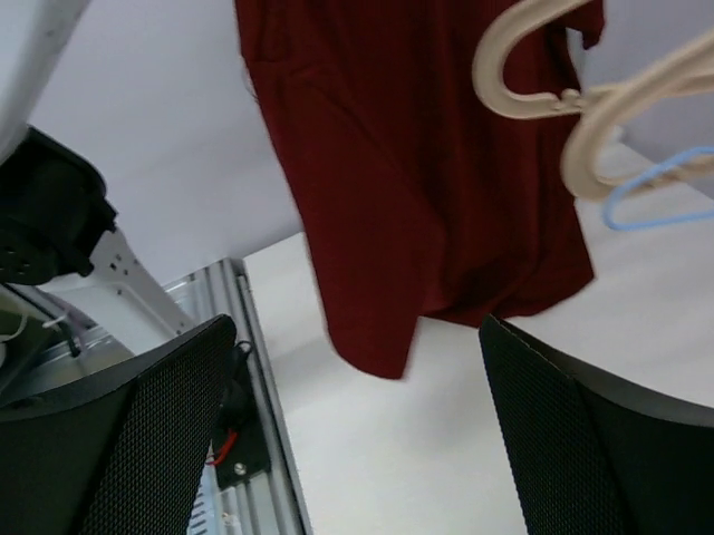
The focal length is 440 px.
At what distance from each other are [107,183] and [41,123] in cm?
11.1

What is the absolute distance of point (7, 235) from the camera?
28.7 cm

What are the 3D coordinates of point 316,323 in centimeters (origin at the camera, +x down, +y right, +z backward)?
(8.2, -7.1, -67.8)

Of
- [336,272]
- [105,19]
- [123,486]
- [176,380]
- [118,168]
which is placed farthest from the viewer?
[118,168]

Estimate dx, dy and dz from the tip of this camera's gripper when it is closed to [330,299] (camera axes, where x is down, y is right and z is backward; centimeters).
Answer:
(0.4, -2.1, -16.3)

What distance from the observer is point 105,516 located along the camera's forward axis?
7.8 centimetres

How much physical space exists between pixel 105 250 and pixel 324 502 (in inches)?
14.29

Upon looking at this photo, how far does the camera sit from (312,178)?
0.282 meters

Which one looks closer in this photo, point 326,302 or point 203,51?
point 326,302

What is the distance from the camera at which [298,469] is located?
1.761ft

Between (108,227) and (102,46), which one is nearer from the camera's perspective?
(108,227)

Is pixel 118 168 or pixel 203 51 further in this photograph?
pixel 118 168

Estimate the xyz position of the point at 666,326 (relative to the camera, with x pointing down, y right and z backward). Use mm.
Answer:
(69, 378, -536)

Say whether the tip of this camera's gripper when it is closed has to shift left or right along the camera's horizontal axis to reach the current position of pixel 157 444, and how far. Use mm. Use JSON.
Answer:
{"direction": "left", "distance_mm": 44}

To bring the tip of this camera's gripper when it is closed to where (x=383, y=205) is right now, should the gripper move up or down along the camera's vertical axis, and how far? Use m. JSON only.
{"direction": "up", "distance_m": 0.061}

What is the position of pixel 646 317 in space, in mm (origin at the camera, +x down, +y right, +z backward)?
(59, 362, -550)

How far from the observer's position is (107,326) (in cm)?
40.4

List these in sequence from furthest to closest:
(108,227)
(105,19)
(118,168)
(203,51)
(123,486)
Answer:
(118,168)
(203,51)
(105,19)
(108,227)
(123,486)

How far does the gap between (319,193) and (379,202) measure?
0.042 meters

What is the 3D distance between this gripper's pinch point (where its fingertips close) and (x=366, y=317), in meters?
0.167

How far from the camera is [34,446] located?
2.37 inches

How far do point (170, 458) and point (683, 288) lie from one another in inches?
25.77

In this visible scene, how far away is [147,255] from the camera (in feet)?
2.499

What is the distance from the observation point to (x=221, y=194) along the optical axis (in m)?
0.732

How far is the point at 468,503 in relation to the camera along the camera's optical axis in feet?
1.529

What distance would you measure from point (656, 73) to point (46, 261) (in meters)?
0.393

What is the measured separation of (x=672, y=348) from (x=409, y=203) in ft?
1.382
